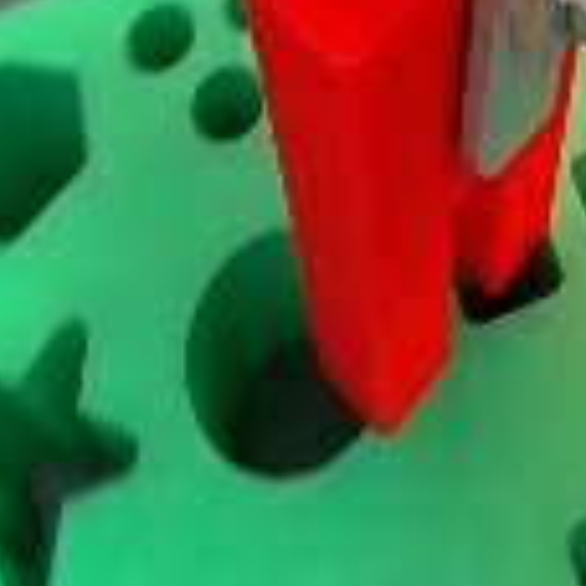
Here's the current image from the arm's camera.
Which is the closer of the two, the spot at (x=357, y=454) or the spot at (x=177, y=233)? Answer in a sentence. Out of the spot at (x=357, y=454) and the spot at (x=177, y=233), closest to the camera is the spot at (x=357, y=454).
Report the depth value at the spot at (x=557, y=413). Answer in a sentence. From the viewpoint of this photo, the spot at (x=557, y=413) is 18.6 cm away.
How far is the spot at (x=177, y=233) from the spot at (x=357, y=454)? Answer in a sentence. The Euclidean distance from the spot at (x=177, y=233) to the spot at (x=357, y=454) measures 6.9 cm.
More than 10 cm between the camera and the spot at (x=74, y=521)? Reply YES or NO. YES
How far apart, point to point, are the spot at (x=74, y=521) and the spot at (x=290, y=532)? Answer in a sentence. The segment joining the spot at (x=74, y=521) and the spot at (x=290, y=532) has a length of 5.1 cm.
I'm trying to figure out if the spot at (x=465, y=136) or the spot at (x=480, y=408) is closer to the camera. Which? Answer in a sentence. Checking the spot at (x=465, y=136) against the spot at (x=480, y=408), the one with less depth is the spot at (x=465, y=136).
